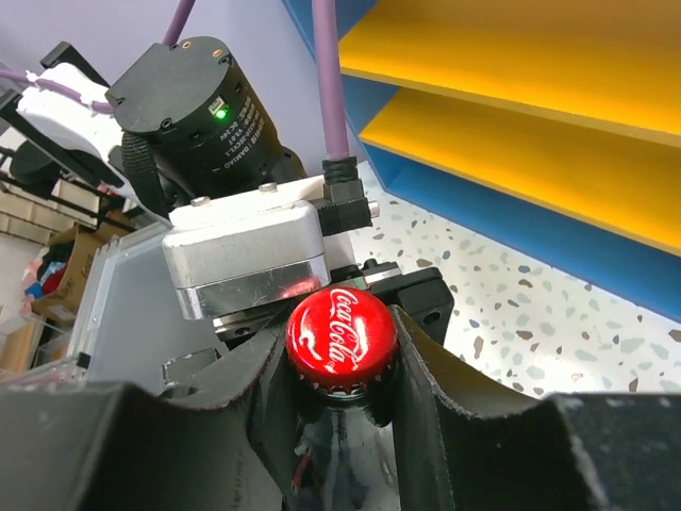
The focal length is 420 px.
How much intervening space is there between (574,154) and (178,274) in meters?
0.49

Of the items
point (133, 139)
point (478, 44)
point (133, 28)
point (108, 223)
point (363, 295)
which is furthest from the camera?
point (108, 223)

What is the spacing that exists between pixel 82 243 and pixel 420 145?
2269mm

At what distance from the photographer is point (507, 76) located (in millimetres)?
390

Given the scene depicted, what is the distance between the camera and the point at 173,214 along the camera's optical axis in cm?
11.4

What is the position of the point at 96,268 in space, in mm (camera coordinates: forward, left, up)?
(1010, 615, -17)

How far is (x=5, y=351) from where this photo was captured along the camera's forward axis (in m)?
2.21

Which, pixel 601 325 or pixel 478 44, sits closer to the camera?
pixel 478 44

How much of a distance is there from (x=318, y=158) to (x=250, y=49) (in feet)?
0.82

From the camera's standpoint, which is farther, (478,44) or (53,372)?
(53,372)

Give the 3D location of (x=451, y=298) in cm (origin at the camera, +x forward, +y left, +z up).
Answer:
(16.6, -4.1, -1.5)

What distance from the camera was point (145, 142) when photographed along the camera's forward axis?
16.7 cm

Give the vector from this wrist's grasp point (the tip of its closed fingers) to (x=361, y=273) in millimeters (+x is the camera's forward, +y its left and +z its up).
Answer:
(26, -7, 13)

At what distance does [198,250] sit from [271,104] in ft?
2.34

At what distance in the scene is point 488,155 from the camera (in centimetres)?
52.4

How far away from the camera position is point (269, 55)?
0.68 meters

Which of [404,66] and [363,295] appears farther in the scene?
[404,66]

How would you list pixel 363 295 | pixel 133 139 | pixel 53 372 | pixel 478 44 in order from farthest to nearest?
pixel 53 372 > pixel 478 44 > pixel 133 139 > pixel 363 295

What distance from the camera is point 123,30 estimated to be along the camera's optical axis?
616 mm

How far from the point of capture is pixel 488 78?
1.310ft

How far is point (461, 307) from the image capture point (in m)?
0.59

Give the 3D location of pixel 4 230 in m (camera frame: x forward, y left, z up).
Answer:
(2.277, 1.896, 0.173)

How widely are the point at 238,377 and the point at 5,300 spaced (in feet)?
9.35

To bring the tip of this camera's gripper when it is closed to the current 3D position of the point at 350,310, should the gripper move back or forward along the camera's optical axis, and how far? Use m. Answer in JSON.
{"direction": "back", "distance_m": 0.047}

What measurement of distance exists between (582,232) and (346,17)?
426 mm

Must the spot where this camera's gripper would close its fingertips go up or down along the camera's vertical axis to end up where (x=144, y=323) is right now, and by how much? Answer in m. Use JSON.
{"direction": "down", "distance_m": 0.106}

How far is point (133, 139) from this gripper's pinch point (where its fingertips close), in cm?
11.0
